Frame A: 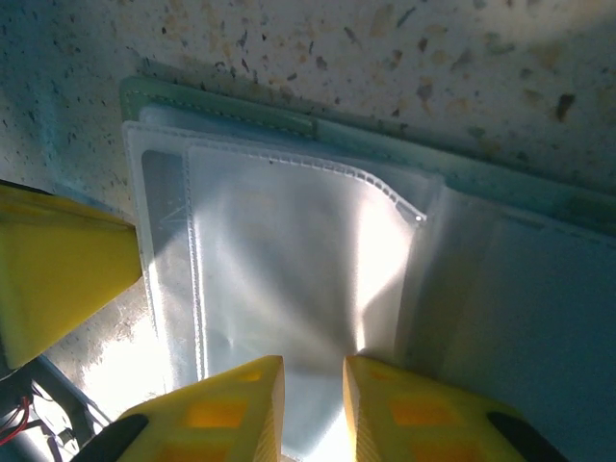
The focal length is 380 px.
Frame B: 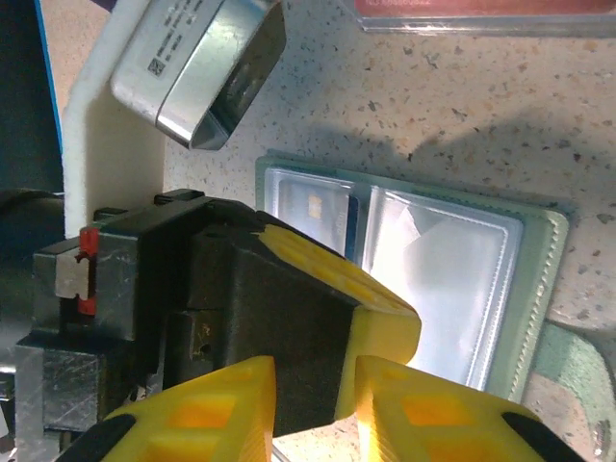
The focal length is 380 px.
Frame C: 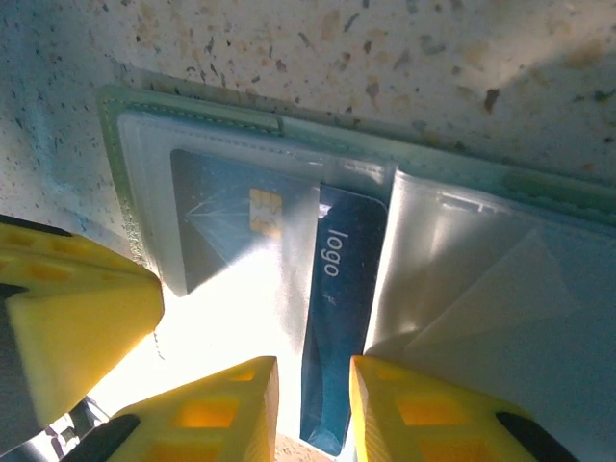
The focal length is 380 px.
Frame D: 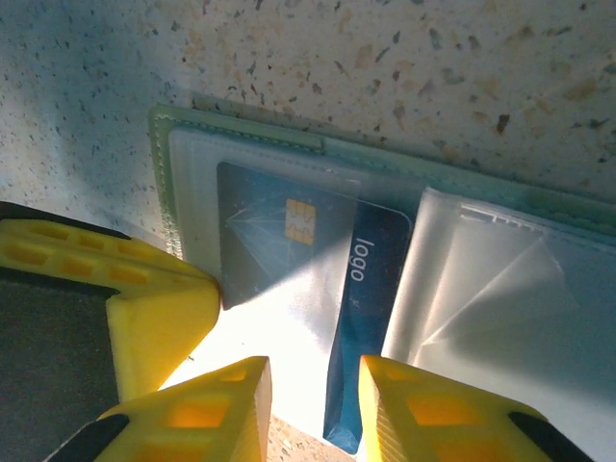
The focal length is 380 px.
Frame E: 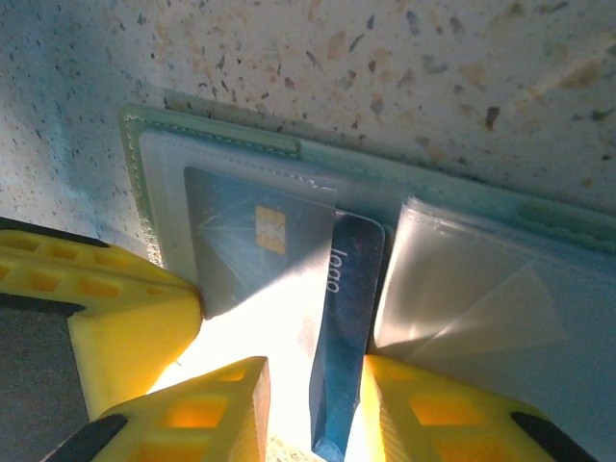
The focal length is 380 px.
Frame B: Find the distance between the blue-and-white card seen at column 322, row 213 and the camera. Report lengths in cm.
19.0 centimetres
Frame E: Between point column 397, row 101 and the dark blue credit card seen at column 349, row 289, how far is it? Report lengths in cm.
4.1 centimetres
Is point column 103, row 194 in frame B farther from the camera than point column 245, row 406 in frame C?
Yes
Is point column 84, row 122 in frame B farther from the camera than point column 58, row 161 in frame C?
No
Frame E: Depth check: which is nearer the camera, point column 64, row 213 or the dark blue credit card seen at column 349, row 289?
The dark blue credit card seen at column 349, row 289
